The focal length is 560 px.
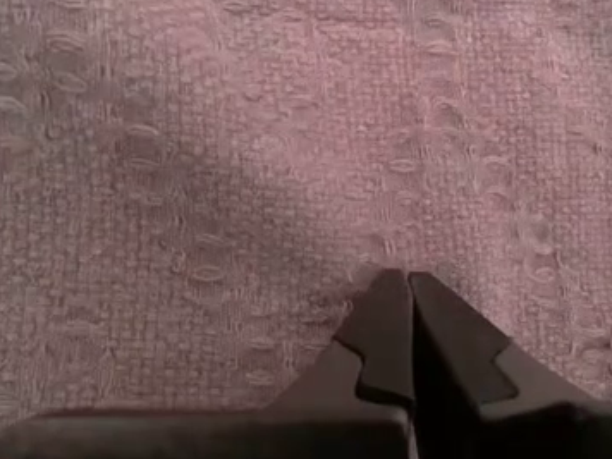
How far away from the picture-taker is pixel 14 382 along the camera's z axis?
0.330 ft

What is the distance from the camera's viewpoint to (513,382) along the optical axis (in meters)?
0.063

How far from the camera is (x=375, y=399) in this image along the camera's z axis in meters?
0.061

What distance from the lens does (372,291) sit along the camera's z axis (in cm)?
9.4

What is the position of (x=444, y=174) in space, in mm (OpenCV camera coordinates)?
(30, -12, 116)

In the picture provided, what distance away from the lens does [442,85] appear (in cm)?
11.7

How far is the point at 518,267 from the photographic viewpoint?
0.119 meters

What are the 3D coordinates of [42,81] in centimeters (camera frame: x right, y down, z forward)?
(-4.7, -2.6, 10.0)

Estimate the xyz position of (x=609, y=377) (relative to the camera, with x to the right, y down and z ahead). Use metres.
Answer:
(0.069, 0.033, 0.122)

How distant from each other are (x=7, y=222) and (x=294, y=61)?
61 mm

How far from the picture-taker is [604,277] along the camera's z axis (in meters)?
0.124

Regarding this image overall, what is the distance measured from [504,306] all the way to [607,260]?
3.0 centimetres

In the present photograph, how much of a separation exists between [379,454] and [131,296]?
7.9 centimetres

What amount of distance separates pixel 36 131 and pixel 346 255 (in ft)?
0.201

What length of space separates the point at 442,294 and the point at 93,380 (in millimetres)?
63

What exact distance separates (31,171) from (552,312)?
0.358ft

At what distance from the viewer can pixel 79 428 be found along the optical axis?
0.117ft

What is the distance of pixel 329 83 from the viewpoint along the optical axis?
0.113 metres
